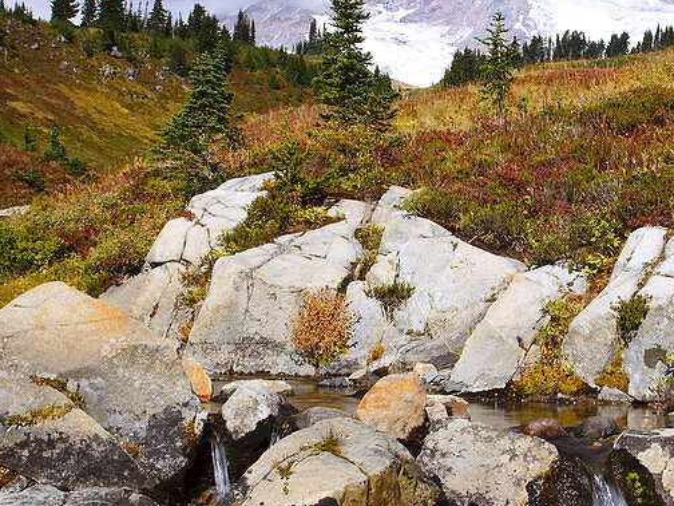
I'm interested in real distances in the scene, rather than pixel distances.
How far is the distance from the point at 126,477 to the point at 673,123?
1651 centimetres

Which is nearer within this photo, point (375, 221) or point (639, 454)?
point (639, 454)

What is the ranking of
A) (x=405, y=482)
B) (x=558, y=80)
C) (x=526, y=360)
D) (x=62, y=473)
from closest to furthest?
(x=405, y=482) → (x=62, y=473) → (x=526, y=360) → (x=558, y=80)

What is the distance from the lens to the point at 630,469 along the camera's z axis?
6486 mm

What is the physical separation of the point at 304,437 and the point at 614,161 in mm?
12770

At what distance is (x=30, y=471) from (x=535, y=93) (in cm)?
2320

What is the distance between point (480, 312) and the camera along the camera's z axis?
13.3 metres

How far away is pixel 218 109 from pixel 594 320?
690 inches

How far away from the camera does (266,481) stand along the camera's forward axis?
6021 mm

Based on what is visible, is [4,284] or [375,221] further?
[4,284]

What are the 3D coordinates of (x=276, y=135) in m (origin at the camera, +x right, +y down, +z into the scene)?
(-1.97, -4.18, 26.45)

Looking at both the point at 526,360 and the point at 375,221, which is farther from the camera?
the point at 375,221

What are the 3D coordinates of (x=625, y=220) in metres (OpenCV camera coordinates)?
(6.06, -0.72, 13.76)

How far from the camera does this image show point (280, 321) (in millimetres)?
14656

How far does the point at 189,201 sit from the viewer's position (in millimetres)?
20277

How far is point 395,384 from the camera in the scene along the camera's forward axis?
8734 mm

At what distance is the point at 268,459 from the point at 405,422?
7.48ft

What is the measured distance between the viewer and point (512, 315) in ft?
41.0

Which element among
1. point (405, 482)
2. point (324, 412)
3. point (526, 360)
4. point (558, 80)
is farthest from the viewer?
point (558, 80)

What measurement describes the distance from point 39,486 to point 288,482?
271 centimetres

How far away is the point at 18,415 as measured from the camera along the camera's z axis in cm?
777

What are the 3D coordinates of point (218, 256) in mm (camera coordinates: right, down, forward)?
(-2557, 123, 16801)

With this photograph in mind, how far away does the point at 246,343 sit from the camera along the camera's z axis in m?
14.6
